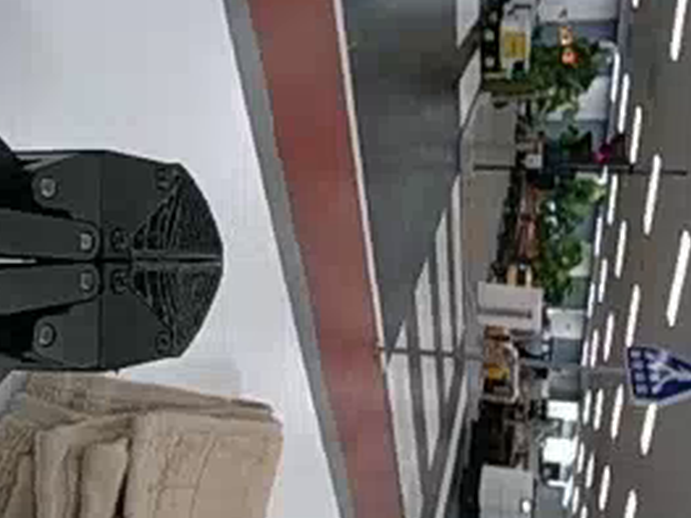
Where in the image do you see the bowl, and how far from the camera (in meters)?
No bowl in view, so I can't say.

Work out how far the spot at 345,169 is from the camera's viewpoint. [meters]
3.03 metres

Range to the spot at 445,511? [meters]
6.91 metres

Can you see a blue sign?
yes

